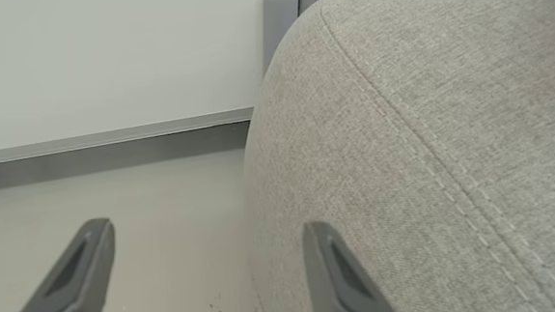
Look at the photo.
Report the depth value at the surface at (76, 8). (in inches)
19.5 inches
The surface at (210, 90) and the surface at (472, 223): distance? (in inches)
18.9 inches
is the surface at (76, 191) closer than 50 inches to the camera
Reply YES or NO.
YES
I'd like the distance from the camera to the surface at (77, 123). (in inches)
22.6 inches
what is distance of the surface at (210, 90) to the camera
(in inches)
23.9 inches
what's the real distance the surface at (76, 8) to the surface at (49, 206)
(in inches)
10.3 inches
Please report the distance between the lens and the surface at (472, 223). (in inches)
6.3 inches
How far apart are the surface at (394, 204) and the surface at (77, 123) in real space, point to point? (in inches)
19.4 inches
